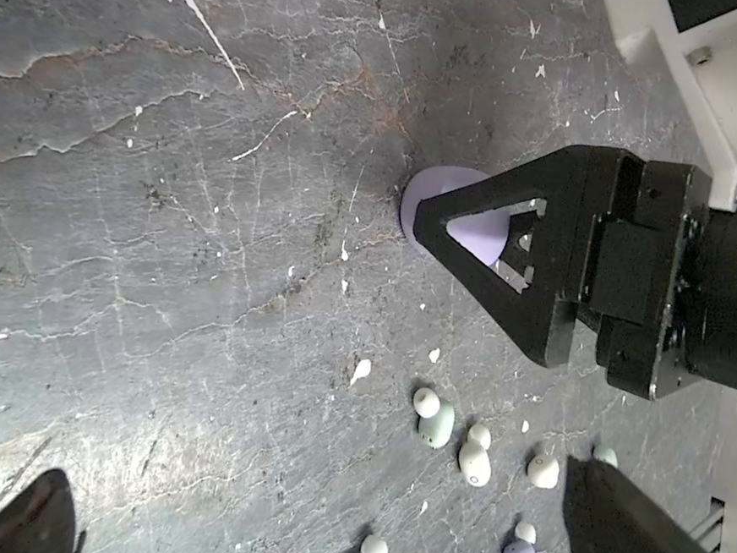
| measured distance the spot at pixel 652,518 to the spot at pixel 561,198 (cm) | 11.9 |
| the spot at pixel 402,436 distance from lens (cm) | 29.1 |
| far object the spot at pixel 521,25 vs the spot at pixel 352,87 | spot at pixel 521,25 |
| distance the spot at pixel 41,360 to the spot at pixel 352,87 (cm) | 14.6 |
